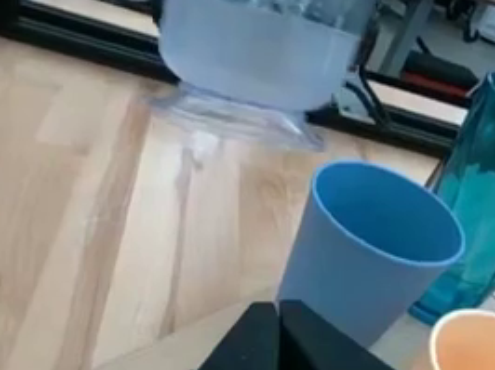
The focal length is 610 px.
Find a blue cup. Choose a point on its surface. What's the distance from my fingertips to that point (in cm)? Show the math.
Where the fingertips would meet: at (273, 325), depth ≈ 10.9 cm
Blue cup: at (367, 292), depth ≈ 28.5 cm
Forward = object depth - fingertip depth = 28.5 - 10.9 = 17.6 cm
Right of the fingertips ≈ 6.2 cm
Down from the fingertips ≈ 1.5 cm
Total distance = √(forward² + right² + down²) = √(17.6² + 6.2² + 1.5²) = 18.7 cm
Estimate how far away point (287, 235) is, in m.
0.520
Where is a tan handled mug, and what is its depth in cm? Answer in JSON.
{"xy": [492, 367], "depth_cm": 28.6}
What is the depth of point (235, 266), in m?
0.468
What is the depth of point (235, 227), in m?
0.506
